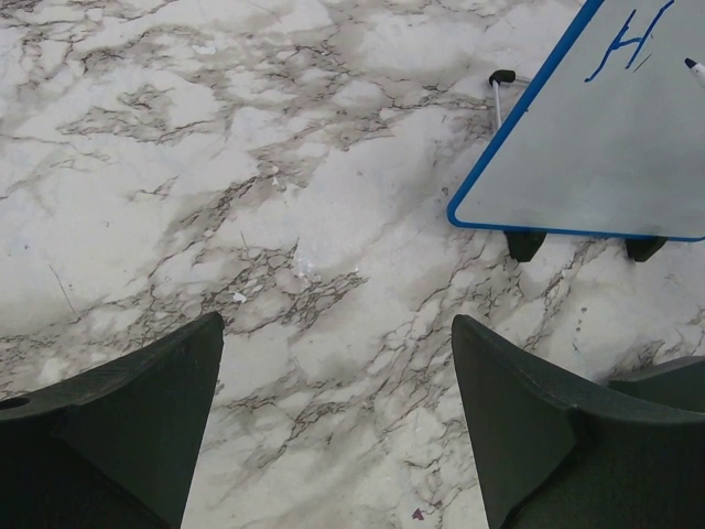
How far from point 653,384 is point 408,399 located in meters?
0.192

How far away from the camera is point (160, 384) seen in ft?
0.331

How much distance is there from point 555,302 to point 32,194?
0.394m

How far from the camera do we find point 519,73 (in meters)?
0.406

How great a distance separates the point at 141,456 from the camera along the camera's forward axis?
93 millimetres

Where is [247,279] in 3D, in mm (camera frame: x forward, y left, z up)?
(290, 73, -6)

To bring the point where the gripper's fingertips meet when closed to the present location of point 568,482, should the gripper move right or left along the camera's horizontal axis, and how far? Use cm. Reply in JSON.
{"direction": "right", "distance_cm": 4.1}

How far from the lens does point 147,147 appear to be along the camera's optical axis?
28.3cm

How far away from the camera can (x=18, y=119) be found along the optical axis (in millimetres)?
261

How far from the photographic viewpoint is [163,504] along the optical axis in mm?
103

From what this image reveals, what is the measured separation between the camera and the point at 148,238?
0.274 metres

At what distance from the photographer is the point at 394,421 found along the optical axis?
308 millimetres

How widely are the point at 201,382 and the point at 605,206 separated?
33.6cm

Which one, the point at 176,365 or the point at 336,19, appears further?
the point at 336,19

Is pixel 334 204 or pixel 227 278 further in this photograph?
pixel 334 204

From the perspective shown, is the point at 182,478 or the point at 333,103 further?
the point at 333,103

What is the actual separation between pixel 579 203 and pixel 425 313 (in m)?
0.147

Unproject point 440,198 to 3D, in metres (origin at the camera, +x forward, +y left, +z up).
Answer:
(0.353, -0.068, 0.058)

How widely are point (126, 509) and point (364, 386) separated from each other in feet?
0.745

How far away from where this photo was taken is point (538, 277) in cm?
37.3

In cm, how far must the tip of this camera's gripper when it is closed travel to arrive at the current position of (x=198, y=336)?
4.6

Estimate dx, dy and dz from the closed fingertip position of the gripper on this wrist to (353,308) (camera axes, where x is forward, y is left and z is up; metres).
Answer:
(0.163, -0.004, -0.009)

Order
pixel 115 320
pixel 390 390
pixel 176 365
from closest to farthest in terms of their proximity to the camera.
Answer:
pixel 176 365 < pixel 115 320 < pixel 390 390

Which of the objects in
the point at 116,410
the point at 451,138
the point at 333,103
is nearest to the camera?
the point at 116,410

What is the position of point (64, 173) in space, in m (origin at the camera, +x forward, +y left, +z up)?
(0.264, 0.180, 0.060)

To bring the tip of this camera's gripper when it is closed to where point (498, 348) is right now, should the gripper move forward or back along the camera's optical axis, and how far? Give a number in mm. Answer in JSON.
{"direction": "back", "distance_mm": 40}
